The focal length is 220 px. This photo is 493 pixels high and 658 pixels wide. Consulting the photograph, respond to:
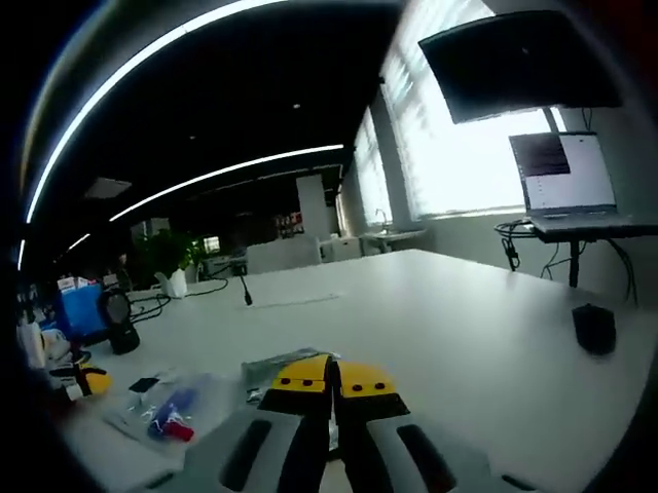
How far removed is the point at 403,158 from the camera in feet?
6.631

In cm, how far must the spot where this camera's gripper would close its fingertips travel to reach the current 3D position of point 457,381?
13.3

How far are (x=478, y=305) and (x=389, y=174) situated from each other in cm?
244.7

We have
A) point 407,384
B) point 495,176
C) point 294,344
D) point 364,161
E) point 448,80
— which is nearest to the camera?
point 407,384

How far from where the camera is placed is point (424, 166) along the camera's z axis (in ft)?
5.600

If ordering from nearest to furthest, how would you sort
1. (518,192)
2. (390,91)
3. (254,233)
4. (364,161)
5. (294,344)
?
(294,344) < (518,192) < (390,91) < (364,161) < (254,233)

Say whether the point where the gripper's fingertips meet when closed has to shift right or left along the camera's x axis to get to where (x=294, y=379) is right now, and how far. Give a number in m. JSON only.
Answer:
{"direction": "left", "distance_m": 0.031}

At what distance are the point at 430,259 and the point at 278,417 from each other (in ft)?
2.579

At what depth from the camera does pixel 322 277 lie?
2.536 feet

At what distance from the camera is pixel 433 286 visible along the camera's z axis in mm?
468

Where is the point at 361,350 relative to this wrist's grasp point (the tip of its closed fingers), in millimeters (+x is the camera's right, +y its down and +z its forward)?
(16, 75, 142)

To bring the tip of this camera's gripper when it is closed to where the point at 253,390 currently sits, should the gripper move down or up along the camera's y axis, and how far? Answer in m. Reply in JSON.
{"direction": "down", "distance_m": 0.097}

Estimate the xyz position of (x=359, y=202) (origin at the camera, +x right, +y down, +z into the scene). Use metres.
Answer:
(0.393, -1.079, 4.573)

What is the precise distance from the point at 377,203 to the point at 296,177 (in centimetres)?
271.0

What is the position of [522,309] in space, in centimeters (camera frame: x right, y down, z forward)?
(29.0, 9.0, 24.8)

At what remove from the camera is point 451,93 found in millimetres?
449

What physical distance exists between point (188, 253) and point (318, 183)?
15.728ft

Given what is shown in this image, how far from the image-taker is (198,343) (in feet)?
1.053

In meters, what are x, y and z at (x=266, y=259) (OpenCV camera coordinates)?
(-0.425, 0.035, 1.199)

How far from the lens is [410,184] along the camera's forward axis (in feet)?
6.639

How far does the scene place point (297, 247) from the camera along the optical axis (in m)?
1.216

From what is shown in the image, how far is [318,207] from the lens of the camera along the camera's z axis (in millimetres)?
5257

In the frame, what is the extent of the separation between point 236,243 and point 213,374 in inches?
197.76

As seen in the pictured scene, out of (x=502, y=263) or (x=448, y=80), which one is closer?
(x=448, y=80)

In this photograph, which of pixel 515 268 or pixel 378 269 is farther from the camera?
pixel 378 269

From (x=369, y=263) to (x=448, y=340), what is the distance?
0.647 metres

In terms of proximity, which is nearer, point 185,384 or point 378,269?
point 185,384
